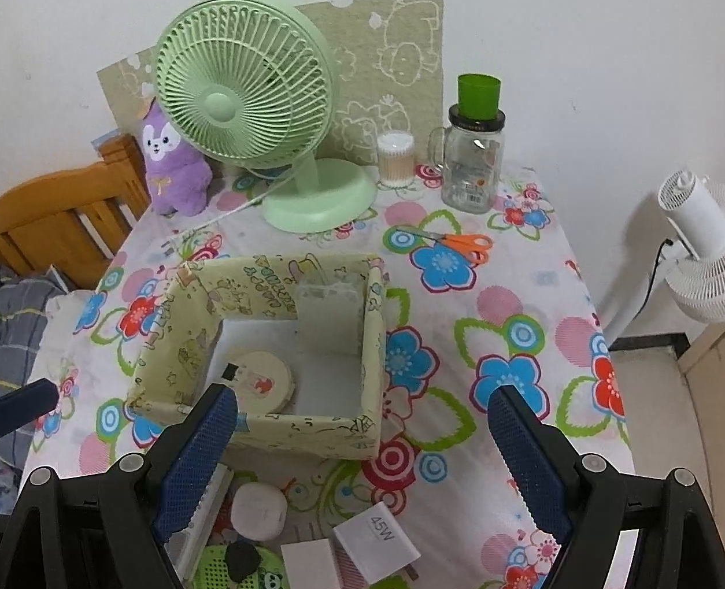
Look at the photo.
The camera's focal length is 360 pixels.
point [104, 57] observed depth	40 cm
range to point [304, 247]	46 cm
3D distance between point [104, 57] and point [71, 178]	29 cm
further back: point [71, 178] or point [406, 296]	Point [71, 178]
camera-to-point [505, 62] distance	42 cm
